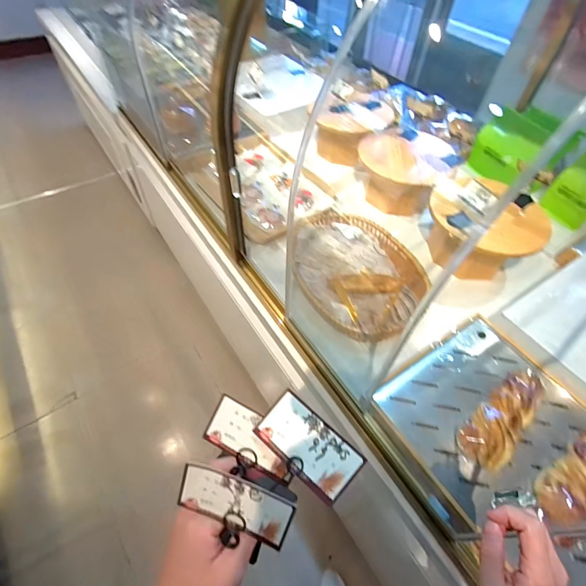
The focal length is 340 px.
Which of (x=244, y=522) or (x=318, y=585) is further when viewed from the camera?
(x=318, y=585)

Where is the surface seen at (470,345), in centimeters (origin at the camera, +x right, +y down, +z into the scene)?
(37.5, 11.1, 72.9)

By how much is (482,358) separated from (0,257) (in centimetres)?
216.6

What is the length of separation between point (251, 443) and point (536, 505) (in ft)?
1.81

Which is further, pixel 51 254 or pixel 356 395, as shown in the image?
pixel 51 254

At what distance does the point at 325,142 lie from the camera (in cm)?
121.0

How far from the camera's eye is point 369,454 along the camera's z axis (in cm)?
65.5

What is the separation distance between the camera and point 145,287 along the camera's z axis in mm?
1771

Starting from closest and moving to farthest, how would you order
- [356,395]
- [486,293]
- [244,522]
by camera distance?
[244,522], [356,395], [486,293]

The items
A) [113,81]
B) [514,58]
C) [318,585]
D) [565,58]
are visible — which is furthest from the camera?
[514,58]

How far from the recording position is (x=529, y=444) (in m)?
0.61

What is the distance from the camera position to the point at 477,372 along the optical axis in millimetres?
692

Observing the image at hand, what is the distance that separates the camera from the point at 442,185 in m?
0.89

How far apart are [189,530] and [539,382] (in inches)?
26.42

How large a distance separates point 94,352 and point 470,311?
146.1 centimetres

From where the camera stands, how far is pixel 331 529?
1124mm

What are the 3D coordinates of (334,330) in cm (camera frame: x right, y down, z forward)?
(9.3, 8.5, 78.2)

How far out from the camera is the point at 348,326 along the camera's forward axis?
0.73 metres

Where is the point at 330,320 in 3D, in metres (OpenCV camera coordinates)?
(0.083, 0.061, 0.751)

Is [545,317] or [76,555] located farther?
[76,555]

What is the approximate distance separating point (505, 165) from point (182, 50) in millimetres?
1814

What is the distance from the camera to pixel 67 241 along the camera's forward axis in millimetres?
1791

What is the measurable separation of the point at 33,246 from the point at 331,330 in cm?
177.3
